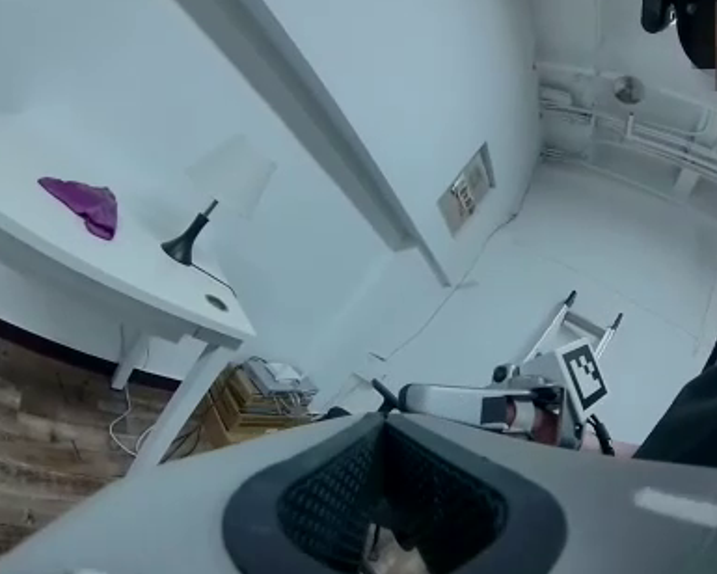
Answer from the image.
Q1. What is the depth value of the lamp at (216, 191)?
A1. From where the picture was taken, the lamp at (216, 191) is about 622 millimeters away.

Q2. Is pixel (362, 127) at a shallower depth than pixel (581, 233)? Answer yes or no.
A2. Yes

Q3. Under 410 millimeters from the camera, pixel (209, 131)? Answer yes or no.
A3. No

